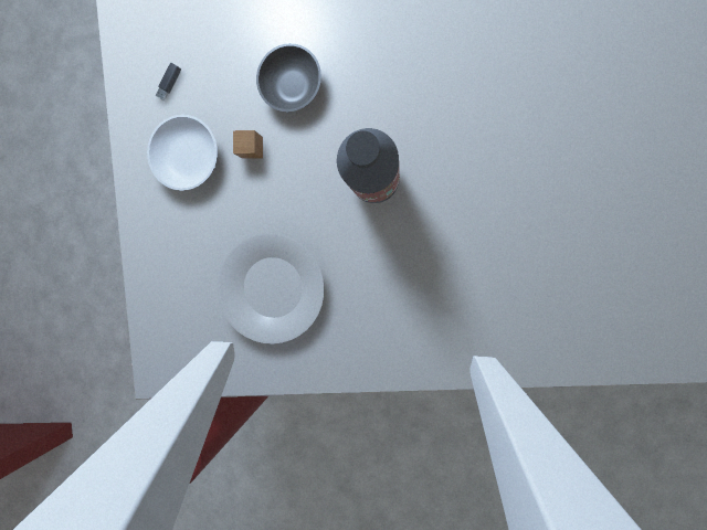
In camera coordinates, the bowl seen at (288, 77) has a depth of 492 millimetres.
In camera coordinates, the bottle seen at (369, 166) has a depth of 347 millimetres.
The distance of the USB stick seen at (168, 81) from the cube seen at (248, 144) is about 149 millimetres.
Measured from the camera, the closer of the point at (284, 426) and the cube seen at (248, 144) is the cube seen at (248, 144).
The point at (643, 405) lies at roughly 1138 millimetres from the camera.
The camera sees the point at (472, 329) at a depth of 481 millimetres.
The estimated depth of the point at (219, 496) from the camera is 1325 millimetres.
